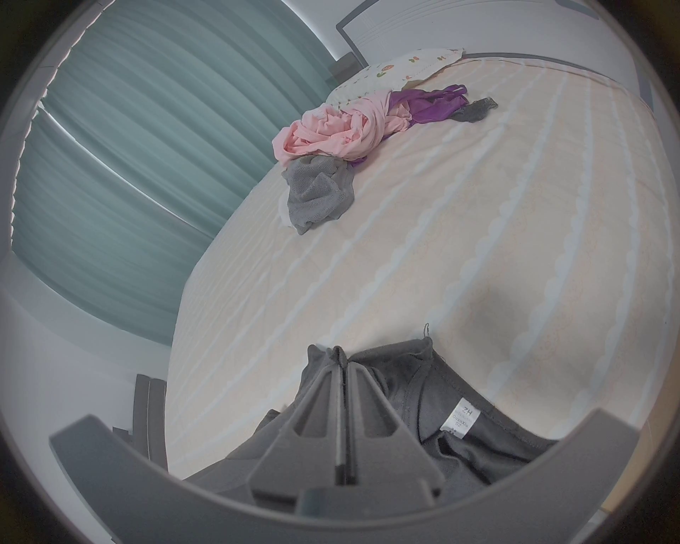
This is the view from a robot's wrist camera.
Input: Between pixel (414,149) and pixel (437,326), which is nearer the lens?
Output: pixel (437,326)
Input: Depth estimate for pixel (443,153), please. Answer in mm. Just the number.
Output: 236
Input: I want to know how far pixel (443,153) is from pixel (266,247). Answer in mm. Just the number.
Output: 416
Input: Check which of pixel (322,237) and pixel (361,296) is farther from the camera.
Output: pixel (322,237)
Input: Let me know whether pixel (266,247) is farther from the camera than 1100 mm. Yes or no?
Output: no
